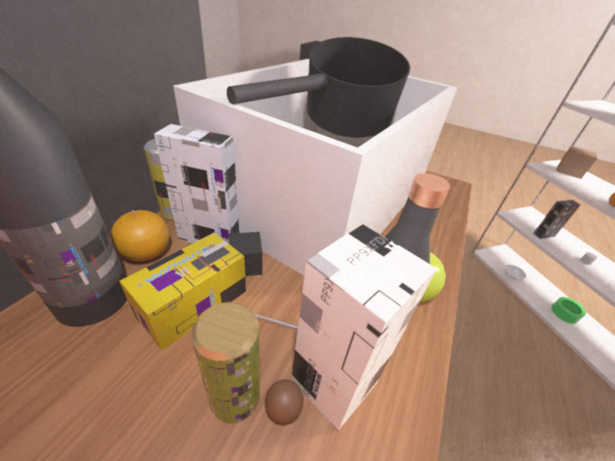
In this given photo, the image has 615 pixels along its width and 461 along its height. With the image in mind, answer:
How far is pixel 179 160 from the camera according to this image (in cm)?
41.1

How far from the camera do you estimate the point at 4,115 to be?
0.238 meters

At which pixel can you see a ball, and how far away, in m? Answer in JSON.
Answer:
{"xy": [284, 401], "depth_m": 0.297}

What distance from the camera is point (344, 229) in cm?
38.0

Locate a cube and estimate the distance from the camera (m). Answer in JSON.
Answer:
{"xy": [248, 250], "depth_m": 0.440}

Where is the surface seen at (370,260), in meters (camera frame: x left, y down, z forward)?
(-0.048, 0.022, 0.233)

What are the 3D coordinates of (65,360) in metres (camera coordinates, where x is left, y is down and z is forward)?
(0.271, 0.146, 0.345)

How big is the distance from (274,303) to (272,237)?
103mm

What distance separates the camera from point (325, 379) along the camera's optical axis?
28.7cm

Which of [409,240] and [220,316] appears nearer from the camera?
[220,316]

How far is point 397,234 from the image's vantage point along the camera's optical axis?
29.1 cm

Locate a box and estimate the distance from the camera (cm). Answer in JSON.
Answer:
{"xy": [199, 181], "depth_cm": 42.4}

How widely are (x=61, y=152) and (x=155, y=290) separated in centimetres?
16.0

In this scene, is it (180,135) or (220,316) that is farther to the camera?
(180,135)

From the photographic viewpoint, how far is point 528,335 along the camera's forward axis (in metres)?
1.267

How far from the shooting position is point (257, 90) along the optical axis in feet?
1.317

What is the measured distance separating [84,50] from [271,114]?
1.324ft

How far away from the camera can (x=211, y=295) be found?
1.260 ft

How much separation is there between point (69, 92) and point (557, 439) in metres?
1.625

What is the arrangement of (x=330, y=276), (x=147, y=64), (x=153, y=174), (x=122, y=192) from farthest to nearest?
(x=122, y=192) → (x=147, y=64) → (x=153, y=174) → (x=330, y=276)
